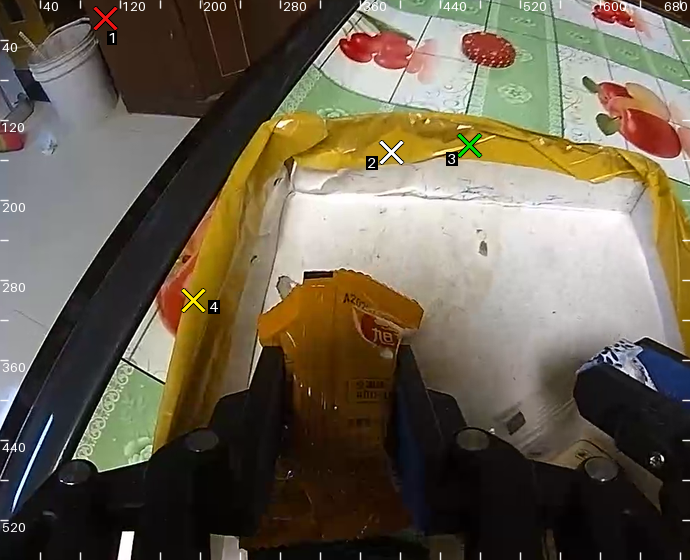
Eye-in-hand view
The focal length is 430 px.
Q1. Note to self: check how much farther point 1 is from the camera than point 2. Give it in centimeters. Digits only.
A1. 89.2

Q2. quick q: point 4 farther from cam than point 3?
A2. No

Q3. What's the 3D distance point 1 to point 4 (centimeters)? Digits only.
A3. 147.2

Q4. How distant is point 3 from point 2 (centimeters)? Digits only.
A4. 3.3

